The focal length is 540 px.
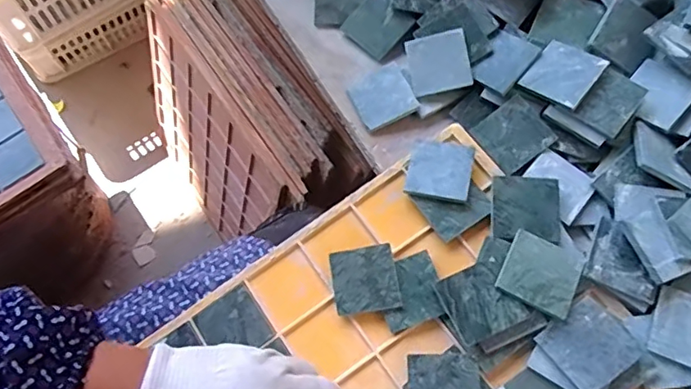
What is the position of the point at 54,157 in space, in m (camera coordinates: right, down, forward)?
(-0.300, -0.038, 0.535)

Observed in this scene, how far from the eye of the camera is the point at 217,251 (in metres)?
0.48

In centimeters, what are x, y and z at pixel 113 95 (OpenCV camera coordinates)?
(-43.0, -18.3, 96.7)

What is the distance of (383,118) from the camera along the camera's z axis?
0.46 metres

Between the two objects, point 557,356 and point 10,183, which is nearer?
point 557,356

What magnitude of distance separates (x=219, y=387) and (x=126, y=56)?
80.6 cm

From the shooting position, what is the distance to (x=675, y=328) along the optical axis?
391 mm

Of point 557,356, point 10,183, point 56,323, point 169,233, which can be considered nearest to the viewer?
point 56,323

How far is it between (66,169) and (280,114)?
241 millimetres

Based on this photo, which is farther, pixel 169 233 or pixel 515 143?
pixel 169 233

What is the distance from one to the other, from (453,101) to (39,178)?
0.41 meters

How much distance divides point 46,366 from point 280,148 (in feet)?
1.19

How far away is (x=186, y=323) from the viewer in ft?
1.40

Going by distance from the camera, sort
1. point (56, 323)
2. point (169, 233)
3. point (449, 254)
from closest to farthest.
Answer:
point (56, 323) < point (449, 254) < point (169, 233)

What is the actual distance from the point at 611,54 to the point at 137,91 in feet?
2.62

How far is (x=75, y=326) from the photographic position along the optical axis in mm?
335

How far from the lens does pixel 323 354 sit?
1.367ft

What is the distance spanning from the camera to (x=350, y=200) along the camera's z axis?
0.45 meters

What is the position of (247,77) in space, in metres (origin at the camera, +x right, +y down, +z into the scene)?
(-0.119, -0.141, 0.642)

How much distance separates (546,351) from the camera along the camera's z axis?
15.31 inches

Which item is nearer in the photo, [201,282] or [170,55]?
[201,282]

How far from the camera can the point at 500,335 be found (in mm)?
396

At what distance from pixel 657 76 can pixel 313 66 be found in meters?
0.28
